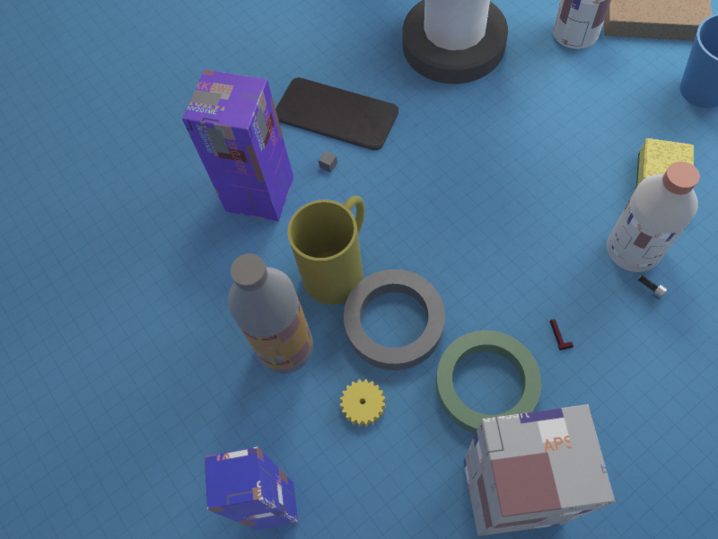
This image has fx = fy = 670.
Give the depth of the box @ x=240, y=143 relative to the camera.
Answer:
68.6 centimetres
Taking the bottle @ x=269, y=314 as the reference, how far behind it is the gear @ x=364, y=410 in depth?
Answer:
9.6 centimetres
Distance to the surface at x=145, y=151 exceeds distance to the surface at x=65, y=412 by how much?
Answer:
14.9 centimetres
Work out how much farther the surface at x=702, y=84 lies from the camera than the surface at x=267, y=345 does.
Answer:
17.0 centimetres
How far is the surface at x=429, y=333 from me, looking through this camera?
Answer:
72.4 centimetres
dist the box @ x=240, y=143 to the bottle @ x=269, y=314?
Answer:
19.3 centimetres
